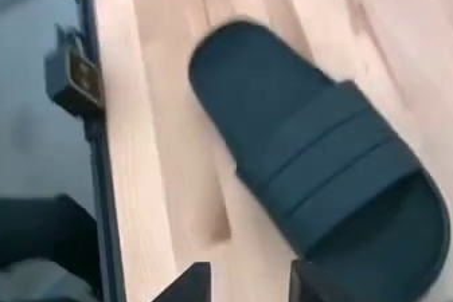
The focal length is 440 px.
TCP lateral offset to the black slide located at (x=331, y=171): 57 millimeters right
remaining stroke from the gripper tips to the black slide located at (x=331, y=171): 131 millimeters
